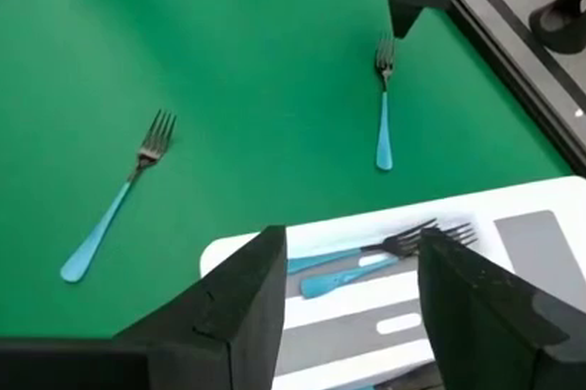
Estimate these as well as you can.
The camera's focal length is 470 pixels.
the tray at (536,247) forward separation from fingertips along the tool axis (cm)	31.3
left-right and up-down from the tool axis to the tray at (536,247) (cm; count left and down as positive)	[-22.1, 19.0]
